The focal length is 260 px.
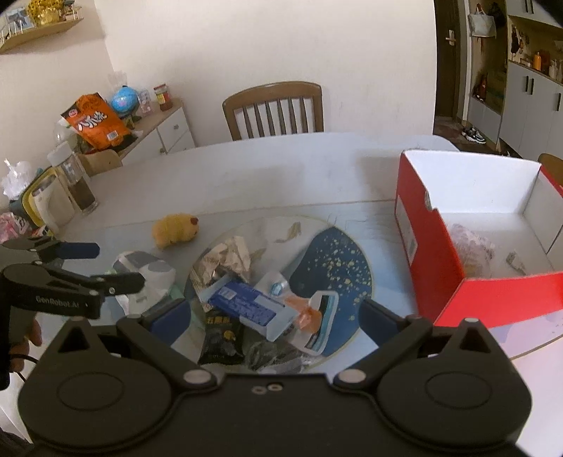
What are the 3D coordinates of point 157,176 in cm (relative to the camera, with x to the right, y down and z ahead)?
(-30.2, -16.2, 60.9)

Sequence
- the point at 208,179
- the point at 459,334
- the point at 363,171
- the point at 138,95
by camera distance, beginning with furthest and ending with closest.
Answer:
the point at 138,95
the point at 208,179
the point at 363,171
the point at 459,334

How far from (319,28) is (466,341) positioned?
1.258 meters

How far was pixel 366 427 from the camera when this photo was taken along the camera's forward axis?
0.040m

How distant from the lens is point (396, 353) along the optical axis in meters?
0.065

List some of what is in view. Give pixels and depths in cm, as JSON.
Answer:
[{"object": "open red box", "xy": [436, 260], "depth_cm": 21.4}, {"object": "pale table", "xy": [282, 169], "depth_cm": 51.9}]

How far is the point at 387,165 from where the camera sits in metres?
0.477

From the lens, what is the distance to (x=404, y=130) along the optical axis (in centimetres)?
116.6

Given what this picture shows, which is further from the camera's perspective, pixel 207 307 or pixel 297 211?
pixel 297 211

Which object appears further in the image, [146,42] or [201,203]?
[146,42]

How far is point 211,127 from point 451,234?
126.9cm

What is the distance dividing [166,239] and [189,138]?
1.054 metres

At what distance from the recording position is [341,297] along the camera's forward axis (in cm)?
29.5

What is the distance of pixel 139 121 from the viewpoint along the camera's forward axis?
1.090m

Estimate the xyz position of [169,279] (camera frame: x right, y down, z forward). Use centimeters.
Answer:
(-14.0, 5.1, 32.5)

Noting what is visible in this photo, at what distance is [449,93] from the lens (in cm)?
213.3

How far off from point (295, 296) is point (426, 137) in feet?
1.775

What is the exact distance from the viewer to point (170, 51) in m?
0.956
